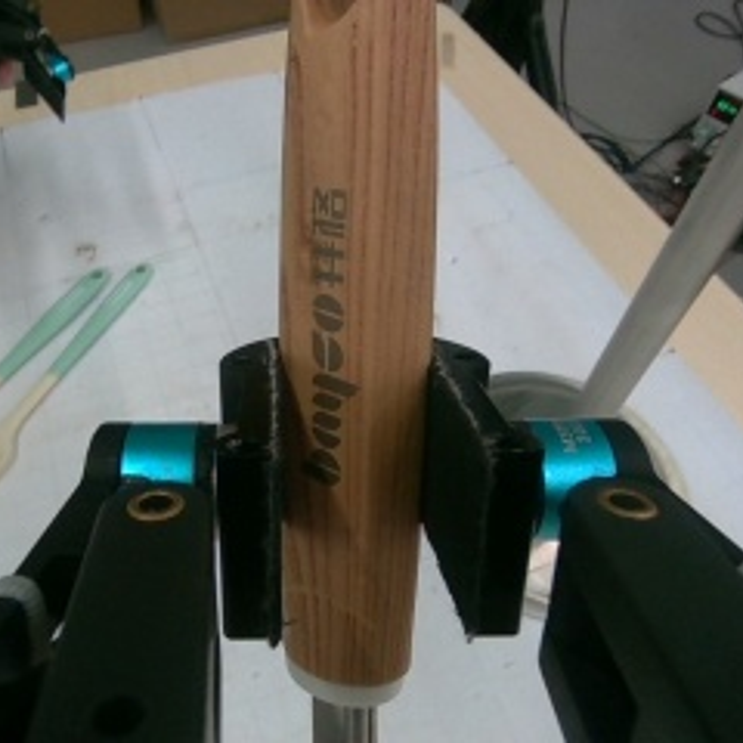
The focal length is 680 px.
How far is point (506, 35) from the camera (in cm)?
130.5
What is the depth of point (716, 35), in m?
1.748
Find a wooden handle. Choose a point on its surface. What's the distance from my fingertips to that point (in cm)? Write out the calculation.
Where the fingertips would meet: at (331, 409), depth ≈ 11.2 cm
Wooden handle: at (363, 63), depth ≈ 8.0 cm
Forward = object depth − fingertip depth = 8.0 − 11.2 = -3.2 cm
Right of the fingertips ≈ 0.1 cm
Down from the fingertips ≈ -4.3 cm
Distance = √(forward² + right² + down²) = √((-3.2)² + 0.1² + (-4.3)²) = 5.4 cm
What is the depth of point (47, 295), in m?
0.464
